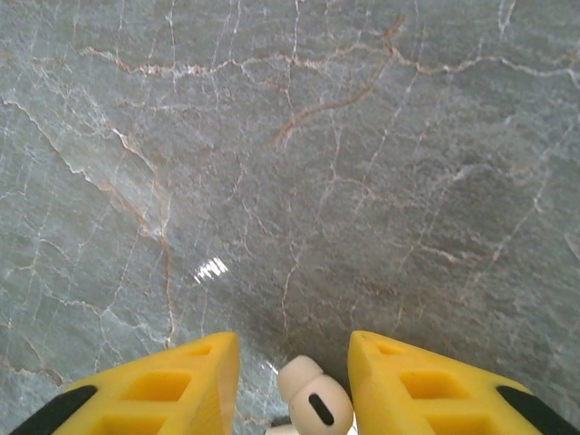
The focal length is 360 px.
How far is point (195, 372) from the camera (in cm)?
6.9
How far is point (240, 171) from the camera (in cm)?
10.5
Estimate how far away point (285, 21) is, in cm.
9.8
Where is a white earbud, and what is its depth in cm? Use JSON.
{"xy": [319, 403], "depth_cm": 8.7}
